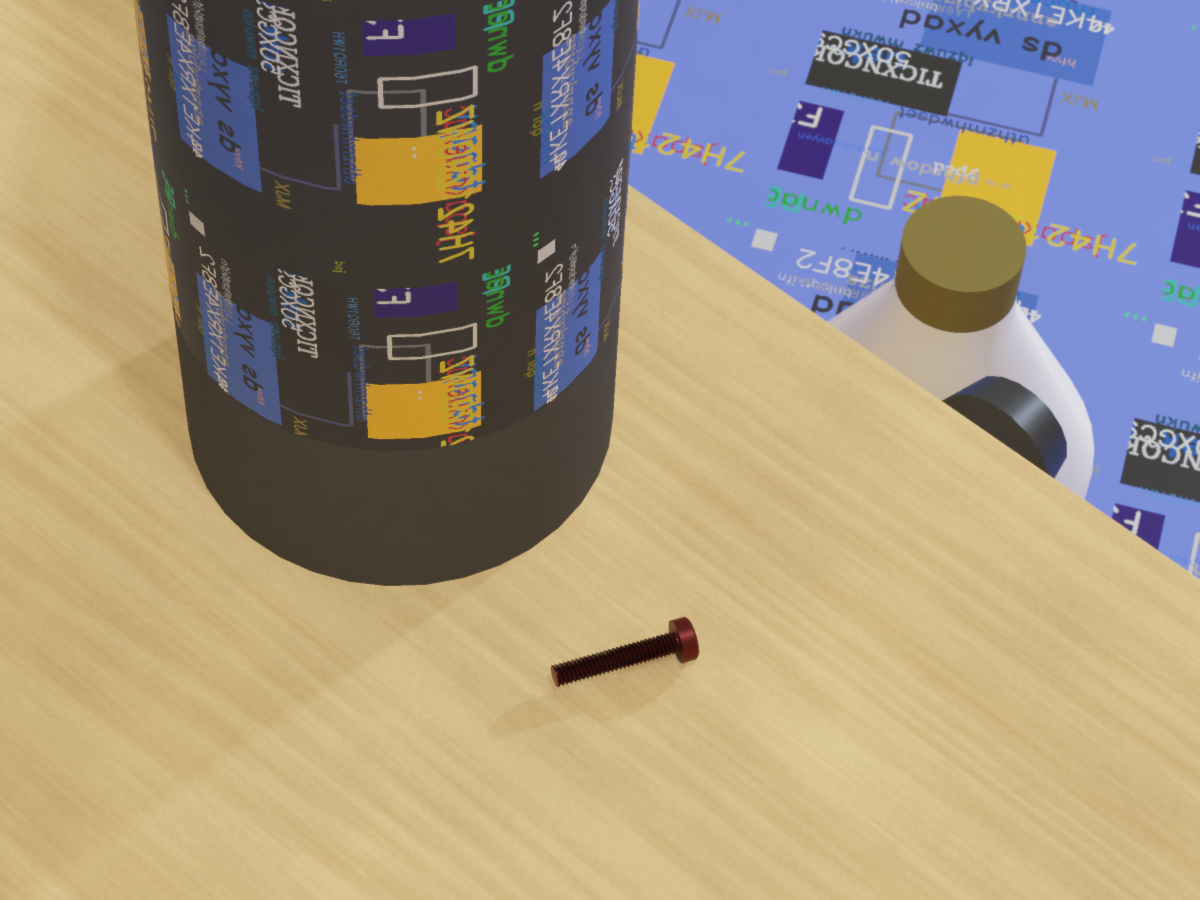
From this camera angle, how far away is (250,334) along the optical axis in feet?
1.60

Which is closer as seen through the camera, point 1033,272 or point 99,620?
point 99,620

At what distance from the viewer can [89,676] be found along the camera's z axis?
1.708 ft

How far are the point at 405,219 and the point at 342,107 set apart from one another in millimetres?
25

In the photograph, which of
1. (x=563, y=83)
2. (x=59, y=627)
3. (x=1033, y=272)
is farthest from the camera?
(x=1033, y=272)

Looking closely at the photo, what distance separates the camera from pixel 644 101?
46.67 inches

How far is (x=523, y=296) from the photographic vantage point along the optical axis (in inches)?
18.85

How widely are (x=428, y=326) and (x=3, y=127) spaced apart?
151mm

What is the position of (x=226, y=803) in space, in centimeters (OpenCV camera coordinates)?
(-6.1, 5.8, 50.7)

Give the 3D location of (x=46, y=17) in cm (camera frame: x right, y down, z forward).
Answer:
(-10.8, -8.5, 60.8)

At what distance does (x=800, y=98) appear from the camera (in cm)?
118.9

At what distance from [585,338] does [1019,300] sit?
65.0 centimetres

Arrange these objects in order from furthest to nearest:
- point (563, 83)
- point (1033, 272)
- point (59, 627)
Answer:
point (1033, 272), point (59, 627), point (563, 83)

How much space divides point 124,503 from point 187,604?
0.02 m

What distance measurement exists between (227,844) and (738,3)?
0.76m

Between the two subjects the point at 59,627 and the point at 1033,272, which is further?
the point at 1033,272

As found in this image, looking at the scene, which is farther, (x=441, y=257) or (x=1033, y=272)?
(x=1033, y=272)

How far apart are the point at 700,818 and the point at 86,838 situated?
0.10 m

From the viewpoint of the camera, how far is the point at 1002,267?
0.74 meters

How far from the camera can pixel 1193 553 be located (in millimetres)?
1072

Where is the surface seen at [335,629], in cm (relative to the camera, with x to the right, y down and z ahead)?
(-4.5, 3.1, 52.8)

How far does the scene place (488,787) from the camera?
511mm

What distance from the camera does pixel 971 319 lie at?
2.445 ft
